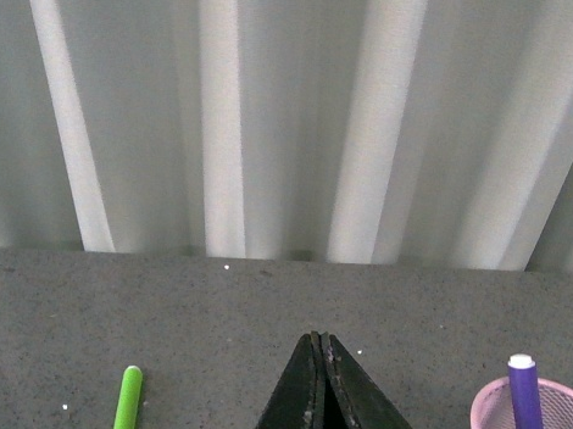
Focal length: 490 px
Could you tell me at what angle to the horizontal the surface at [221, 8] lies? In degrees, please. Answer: 85 deg
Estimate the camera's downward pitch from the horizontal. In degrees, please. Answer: 29 deg
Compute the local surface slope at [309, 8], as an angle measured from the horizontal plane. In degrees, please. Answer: 87 deg
